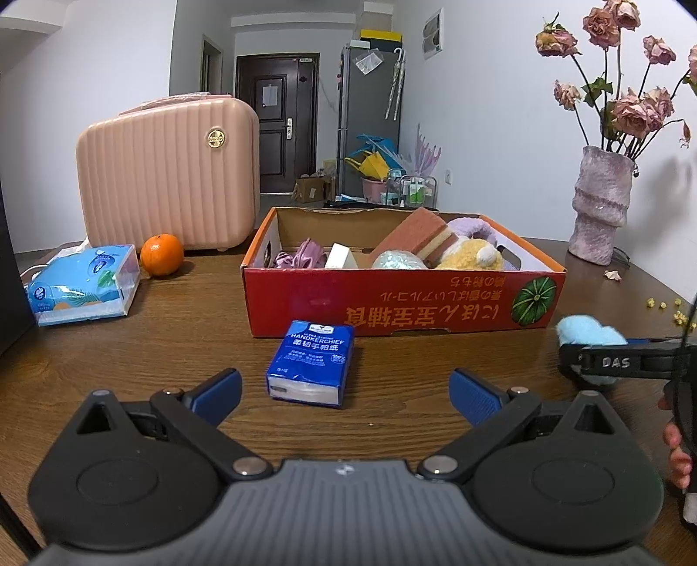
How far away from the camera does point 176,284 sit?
381 mm

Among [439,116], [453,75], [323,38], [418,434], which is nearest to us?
[418,434]

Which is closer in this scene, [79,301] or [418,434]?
[418,434]

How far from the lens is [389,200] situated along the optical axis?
229.2 centimetres

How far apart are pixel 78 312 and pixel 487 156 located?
1.576 meters

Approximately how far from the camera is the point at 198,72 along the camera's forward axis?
8.120ft

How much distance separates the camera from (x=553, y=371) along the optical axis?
0.256 m

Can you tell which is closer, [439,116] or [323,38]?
[439,116]

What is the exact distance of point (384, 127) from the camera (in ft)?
8.890

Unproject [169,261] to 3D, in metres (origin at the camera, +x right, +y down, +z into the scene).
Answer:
(-0.236, -0.040, 0.388)

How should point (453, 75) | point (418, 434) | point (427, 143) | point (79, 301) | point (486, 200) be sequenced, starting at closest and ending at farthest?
point (418, 434), point (79, 301), point (486, 200), point (453, 75), point (427, 143)

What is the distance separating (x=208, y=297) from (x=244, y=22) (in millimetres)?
4642

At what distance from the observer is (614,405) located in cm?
20.8

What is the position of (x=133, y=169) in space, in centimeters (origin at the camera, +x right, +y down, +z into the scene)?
(-31.5, -18.0, 38.1)

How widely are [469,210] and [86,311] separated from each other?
5.387 feet

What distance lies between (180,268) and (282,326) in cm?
23.8

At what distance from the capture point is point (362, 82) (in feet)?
8.158

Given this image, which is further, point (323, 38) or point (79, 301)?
point (323, 38)

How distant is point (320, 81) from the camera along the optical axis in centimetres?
385.3

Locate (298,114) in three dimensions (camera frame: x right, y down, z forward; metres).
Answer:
(-0.684, -2.487, 4.081)

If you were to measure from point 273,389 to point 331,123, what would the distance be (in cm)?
466.6

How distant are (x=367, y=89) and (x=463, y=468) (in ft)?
10.141

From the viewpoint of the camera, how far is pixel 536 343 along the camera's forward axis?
29.6 cm
